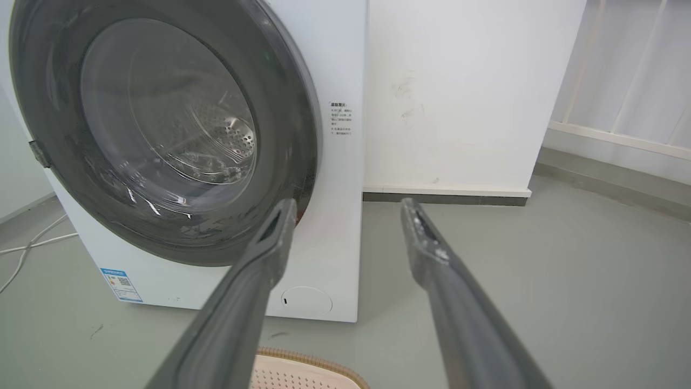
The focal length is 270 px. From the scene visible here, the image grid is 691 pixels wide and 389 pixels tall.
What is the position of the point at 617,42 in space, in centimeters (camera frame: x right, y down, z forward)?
(123.6, -67.7, 111.4)

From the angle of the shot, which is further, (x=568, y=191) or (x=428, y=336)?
(x=568, y=191)

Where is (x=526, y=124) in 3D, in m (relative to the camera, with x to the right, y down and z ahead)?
(0.656, -0.246, 0.937)

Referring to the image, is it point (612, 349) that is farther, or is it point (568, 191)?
point (568, 191)

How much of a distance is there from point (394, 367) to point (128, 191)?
2.117ft

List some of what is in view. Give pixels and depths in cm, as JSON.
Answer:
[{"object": "white wall", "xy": [459, 97], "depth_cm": 91.1}]

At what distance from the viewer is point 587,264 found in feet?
2.637

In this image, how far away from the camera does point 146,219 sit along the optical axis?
1.615 feet

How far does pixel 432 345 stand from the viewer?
1.991 ft

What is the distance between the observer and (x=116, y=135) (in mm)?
468

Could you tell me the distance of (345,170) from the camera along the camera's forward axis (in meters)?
0.441

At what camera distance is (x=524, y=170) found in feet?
3.315

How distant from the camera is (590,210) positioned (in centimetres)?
105.3

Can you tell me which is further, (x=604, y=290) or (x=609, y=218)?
(x=609, y=218)

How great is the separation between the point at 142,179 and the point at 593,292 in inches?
45.04

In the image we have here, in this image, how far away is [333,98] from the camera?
387 mm

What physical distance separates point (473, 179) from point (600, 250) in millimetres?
467

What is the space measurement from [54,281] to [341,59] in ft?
3.571
